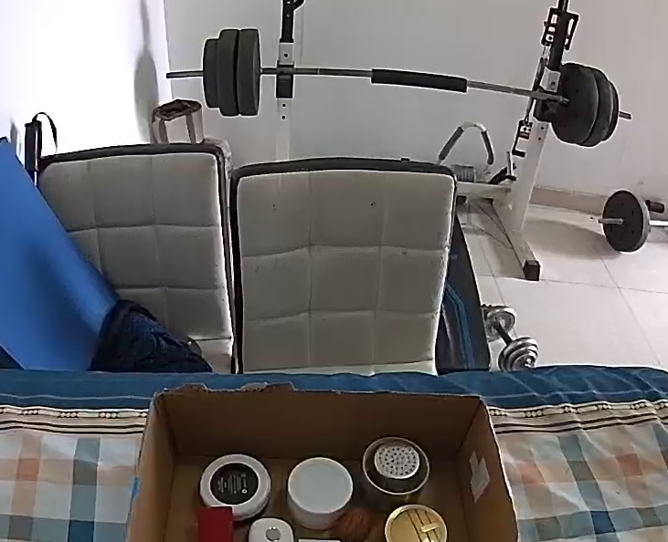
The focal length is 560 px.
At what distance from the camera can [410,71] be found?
2.158 meters

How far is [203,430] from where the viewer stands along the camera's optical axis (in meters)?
0.546

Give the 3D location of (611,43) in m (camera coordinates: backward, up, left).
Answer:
(-2.086, 1.037, -1.195)

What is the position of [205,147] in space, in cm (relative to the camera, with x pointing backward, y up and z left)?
(-99.0, 23.1, 22.8)

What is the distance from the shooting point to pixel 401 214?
0.960 metres

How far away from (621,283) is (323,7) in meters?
1.613

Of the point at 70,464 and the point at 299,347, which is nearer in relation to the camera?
the point at 70,464

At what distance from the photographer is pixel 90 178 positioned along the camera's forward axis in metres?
0.972

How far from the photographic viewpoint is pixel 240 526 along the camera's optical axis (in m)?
0.505

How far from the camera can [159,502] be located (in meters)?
0.483

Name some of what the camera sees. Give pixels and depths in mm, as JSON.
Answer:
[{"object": "blue mat", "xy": [5, 276], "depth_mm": 779}, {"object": "brown ball", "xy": [354, 524], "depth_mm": 499}, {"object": "barbell rack", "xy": [415, 81], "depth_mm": 1951}, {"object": "perforated-lid tin", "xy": [396, 466], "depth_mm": 519}, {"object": "white jar", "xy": [319, 486], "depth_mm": 518}, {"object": "gold tin", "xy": [415, 533], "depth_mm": 489}]

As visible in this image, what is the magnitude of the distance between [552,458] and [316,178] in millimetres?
561

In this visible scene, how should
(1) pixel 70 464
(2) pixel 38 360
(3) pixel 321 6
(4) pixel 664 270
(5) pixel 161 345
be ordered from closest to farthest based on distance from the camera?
(1) pixel 70 464 < (2) pixel 38 360 < (5) pixel 161 345 < (3) pixel 321 6 < (4) pixel 664 270

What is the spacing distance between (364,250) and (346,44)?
54.59 inches

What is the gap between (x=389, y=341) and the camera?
1082 millimetres

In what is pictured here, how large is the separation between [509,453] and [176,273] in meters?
0.719

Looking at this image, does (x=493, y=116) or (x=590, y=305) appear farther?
(x=493, y=116)

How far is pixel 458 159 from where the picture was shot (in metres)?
2.439
